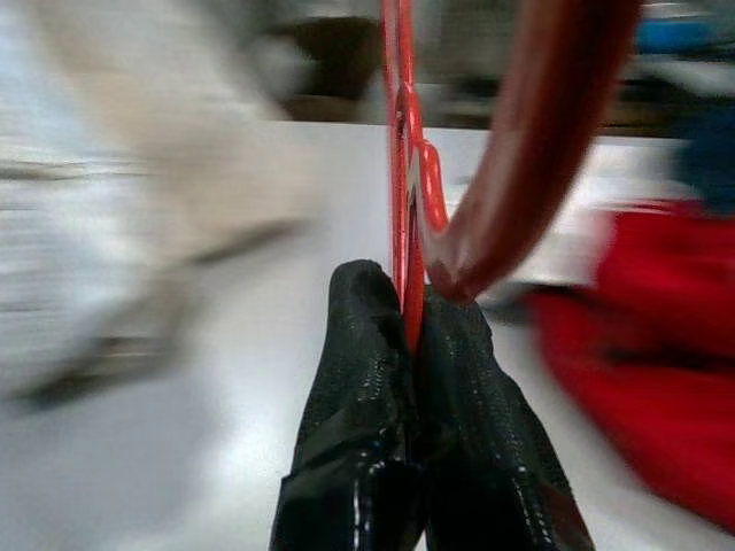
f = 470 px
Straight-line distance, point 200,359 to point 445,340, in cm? 26.2
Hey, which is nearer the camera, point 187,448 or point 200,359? point 187,448
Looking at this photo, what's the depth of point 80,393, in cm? 27.3
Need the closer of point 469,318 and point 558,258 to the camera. point 469,318
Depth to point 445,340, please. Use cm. 7.0
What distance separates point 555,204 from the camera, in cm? 7.7
